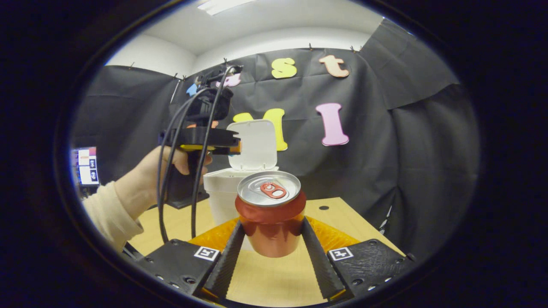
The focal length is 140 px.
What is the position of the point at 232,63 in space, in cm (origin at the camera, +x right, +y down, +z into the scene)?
(-40.2, -101.1, 91.8)

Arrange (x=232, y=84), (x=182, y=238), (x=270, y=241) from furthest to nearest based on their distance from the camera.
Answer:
(x=232, y=84)
(x=182, y=238)
(x=270, y=241)

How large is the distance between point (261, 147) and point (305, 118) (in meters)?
0.454

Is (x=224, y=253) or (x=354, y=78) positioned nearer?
(x=224, y=253)

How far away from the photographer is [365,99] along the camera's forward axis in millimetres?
679

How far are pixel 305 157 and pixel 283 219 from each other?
72.4 centimetres

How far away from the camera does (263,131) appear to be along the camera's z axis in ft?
1.589

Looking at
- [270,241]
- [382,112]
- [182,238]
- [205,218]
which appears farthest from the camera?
[382,112]

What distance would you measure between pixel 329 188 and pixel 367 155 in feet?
1.104

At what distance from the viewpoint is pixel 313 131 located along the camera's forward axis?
779 mm

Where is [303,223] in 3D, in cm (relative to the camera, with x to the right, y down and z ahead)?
(2.8, 7.4, 12.0)

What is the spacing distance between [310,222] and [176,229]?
628mm

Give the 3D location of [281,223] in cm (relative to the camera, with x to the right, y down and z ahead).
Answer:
(0.5, 5.6, 9.2)

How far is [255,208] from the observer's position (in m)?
0.094

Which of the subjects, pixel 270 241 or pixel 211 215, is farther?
pixel 211 215

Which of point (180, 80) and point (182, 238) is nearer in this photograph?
point (182, 238)

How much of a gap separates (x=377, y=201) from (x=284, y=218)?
94.1 centimetres

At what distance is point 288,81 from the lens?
82.3 centimetres

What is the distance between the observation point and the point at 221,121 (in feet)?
2.992

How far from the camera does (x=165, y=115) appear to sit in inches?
35.99

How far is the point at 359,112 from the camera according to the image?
27.53 inches

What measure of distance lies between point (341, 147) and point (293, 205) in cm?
75.1

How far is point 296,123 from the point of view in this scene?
0.810m
